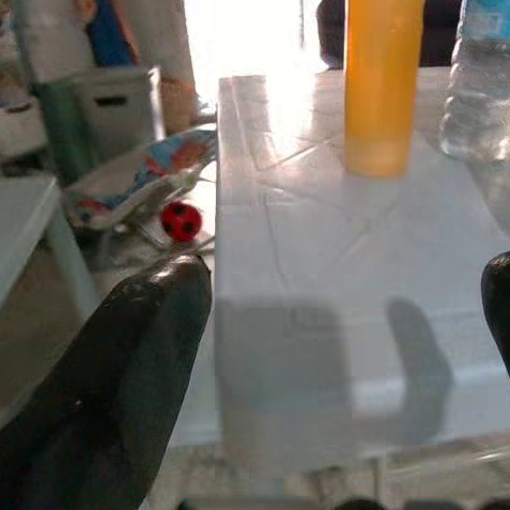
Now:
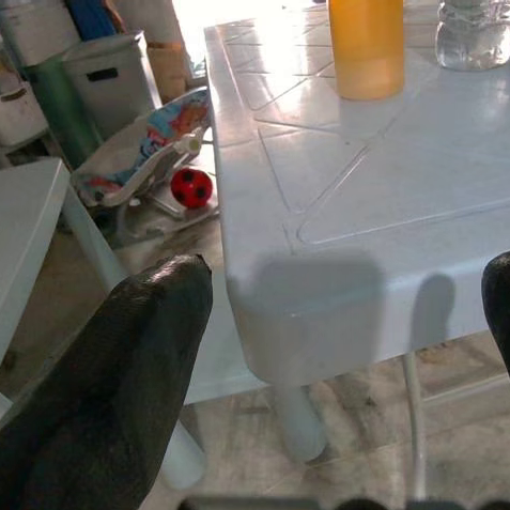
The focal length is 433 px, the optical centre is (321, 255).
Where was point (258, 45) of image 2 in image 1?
[267, 102]
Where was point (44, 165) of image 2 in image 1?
[37, 179]
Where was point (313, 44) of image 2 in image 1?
[322, 110]
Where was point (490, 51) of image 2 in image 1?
[491, 147]
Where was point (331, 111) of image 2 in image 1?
[336, 183]
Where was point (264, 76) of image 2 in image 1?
[272, 136]
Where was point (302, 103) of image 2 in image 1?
[306, 169]
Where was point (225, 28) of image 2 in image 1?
[238, 81]
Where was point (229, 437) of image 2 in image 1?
[180, 489]
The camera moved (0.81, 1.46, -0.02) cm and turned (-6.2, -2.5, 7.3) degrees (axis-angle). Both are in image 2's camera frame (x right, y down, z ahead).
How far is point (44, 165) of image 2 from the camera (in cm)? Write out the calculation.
Match in image 1: (37, 179)
Lens distortion: small
Without the rotation = (37, 179) rotated by (6.2, 2.5, -7.3) degrees = (48, 168)
Shift in x = 48 - 44 = 4 px, too small to triangulate
Estimated depth ≈ 98.8 cm
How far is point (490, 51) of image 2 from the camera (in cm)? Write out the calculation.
Match in image 1: (491, 147)
Lens distortion: small
Without the rotation = (491, 147) rotated by (6.2, 2.5, -7.3) degrees = (501, 70)
Shift in y = 70 - 51 = 19 px
Pixels from centre = 70 - 255 = -185 px
Depth = (focal length * move down - pixels from centre * move ahead) / shift = (433 * 1.46 - (-185) * (-0.02)) / 19 = (632.18 - 3.7) / 19 = 628.48 / 19 = 33.1 cm
